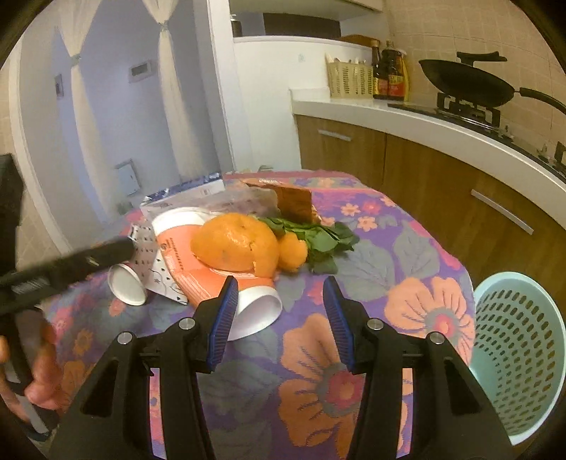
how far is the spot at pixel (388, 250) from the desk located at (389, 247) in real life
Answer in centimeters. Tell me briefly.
0.4 cm
